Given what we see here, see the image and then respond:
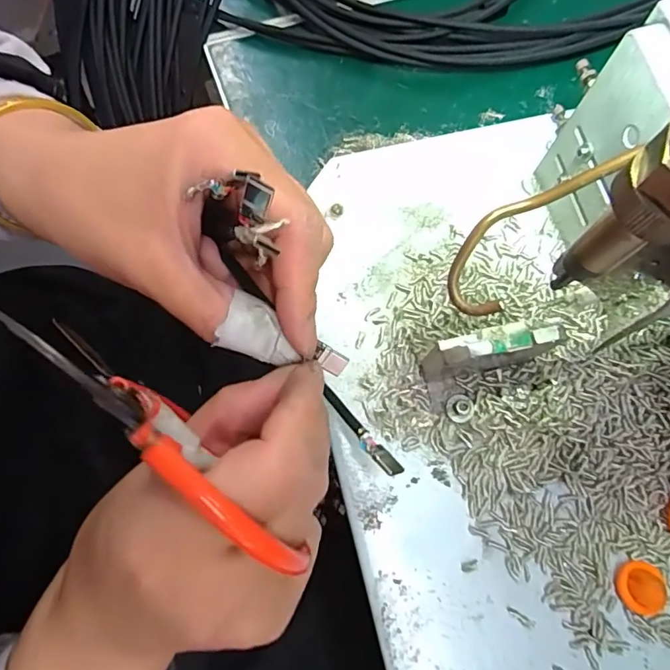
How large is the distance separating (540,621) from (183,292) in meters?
0.188

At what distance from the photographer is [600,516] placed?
0.685ft

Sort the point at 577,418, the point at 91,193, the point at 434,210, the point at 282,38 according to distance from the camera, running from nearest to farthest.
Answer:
the point at 91,193 < the point at 577,418 < the point at 434,210 < the point at 282,38

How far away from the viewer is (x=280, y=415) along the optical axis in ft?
0.465

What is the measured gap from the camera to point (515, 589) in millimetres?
201

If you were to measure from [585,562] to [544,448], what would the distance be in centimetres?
4.8

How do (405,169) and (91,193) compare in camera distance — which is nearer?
(91,193)

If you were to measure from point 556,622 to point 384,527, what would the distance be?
7.8 cm

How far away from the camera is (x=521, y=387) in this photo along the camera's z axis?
0.713 feet

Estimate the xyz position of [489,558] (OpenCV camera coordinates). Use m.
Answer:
(0.064, 0.093, 0.204)

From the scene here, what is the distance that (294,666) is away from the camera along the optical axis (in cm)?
38.8

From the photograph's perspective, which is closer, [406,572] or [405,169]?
[406,572]

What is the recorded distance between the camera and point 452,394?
22.0 centimetres

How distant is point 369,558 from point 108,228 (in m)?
0.158

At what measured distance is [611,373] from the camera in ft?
0.730

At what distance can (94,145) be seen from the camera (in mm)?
162

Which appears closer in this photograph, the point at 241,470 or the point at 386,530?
the point at 241,470

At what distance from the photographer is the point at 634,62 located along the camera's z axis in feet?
0.571

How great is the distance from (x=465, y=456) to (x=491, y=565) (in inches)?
1.75

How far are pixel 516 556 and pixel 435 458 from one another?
50 millimetres

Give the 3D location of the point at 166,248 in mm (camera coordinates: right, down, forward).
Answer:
(-53, -27, 157)

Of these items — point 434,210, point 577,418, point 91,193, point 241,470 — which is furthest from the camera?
point 434,210

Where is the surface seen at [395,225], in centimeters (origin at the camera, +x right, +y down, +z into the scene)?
(3.0, -5.4, 24.6)
